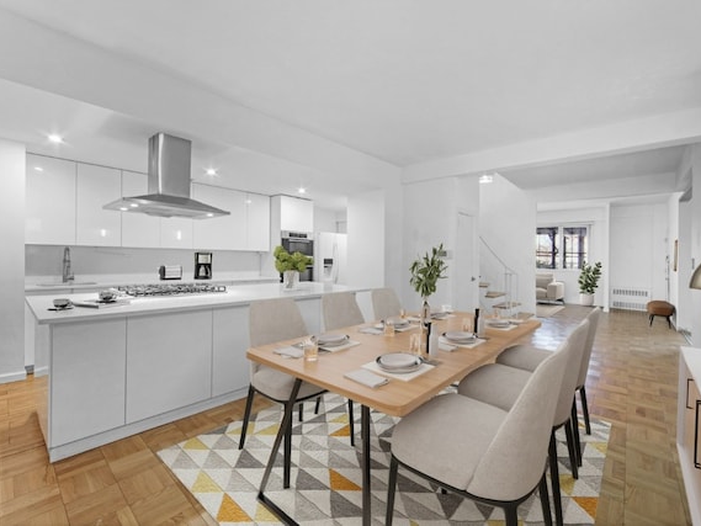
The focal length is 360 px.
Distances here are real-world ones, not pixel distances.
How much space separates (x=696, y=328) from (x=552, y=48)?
3.11 m

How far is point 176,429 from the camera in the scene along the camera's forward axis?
7.93ft

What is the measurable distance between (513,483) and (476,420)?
1.09 feet

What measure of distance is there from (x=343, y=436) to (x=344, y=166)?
287 cm

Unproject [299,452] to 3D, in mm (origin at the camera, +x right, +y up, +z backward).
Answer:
(-305, -1138, -2142)

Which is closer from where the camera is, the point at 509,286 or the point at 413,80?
the point at 413,80

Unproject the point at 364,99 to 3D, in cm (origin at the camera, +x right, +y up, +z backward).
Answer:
(11, 133, -292)

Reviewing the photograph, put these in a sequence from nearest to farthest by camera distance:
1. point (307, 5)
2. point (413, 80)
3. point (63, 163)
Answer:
point (307, 5)
point (413, 80)
point (63, 163)

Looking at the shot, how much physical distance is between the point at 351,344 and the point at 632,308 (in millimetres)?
9315

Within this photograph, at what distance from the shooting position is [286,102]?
296 cm

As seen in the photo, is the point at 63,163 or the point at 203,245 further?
the point at 203,245

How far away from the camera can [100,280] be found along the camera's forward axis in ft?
15.0

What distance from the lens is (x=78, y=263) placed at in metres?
4.42

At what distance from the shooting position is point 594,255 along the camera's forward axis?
9.04m

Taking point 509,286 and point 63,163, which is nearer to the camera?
point 63,163

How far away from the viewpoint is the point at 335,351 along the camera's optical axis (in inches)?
74.5

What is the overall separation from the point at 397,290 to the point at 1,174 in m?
4.44

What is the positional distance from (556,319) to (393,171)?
15.1 feet

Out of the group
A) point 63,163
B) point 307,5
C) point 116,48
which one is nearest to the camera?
point 307,5

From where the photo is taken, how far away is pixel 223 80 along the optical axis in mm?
2586

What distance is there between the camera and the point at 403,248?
5072 mm

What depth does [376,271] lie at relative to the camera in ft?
16.0

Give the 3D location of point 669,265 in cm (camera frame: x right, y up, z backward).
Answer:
(659, -5, -763)
